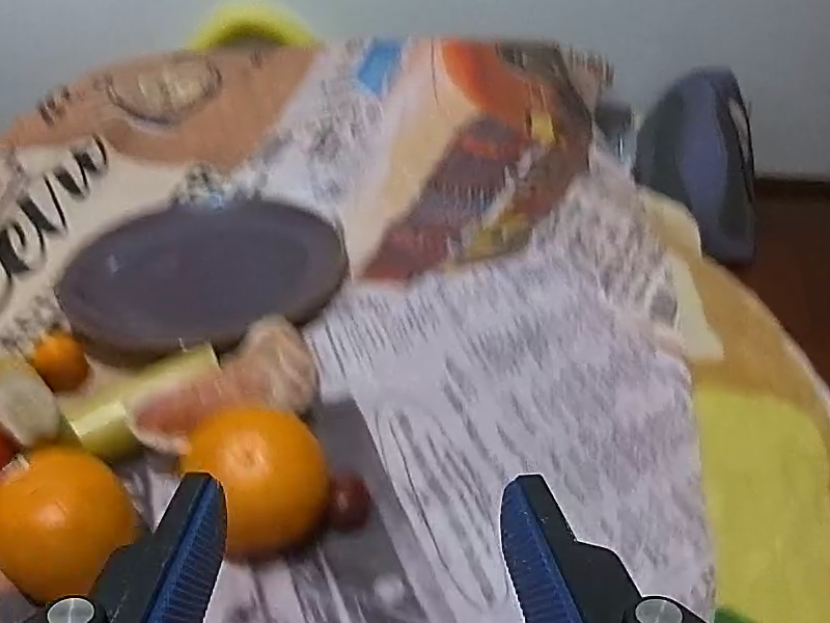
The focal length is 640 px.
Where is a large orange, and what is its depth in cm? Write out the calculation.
Pixel: (271, 469)
Edges: (224, 410), (297, 543)
Apparent size = √((297 − 224)² + (543 − 410)²) = 152 px
True size ≈ 6.4 cm
Distance = focal length × true size ÷ apparent size = 640 × 6.4 ÷ 152 = 26.9 cm
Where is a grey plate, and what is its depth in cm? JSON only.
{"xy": [178, 277], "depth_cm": 42.9}
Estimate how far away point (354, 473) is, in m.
0.285
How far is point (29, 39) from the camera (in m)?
1.331
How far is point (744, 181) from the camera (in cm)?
125.9
